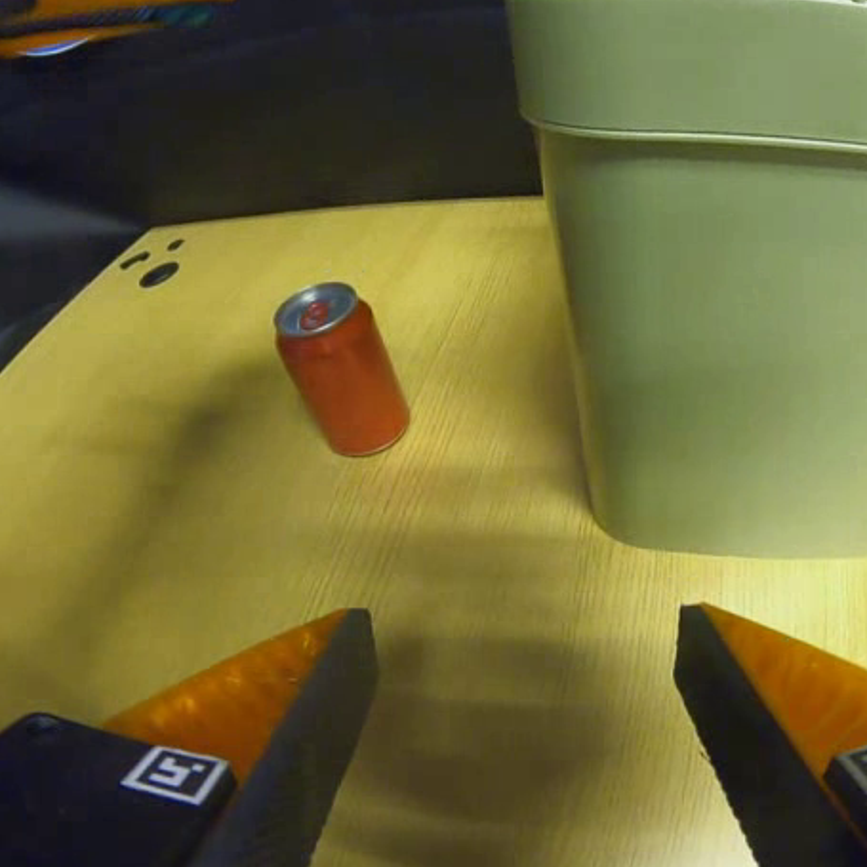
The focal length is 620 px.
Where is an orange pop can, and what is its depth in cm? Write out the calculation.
Pixel: (342, 368)
Edges: (297, 388), (388, 352)
Size in pixels = √((388 − 297)² + (388 − 352)²) = 98 px
Real size ≈ 6.0 cm
Distance = focal length × real size ÷ size in pixels = 620 × 6.0 ÷ 98 = 38.0 cm
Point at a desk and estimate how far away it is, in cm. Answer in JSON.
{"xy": [477, 787], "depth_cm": 21.8}
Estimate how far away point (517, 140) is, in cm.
56.1
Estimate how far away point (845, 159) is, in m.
0.130
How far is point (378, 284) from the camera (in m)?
0.563
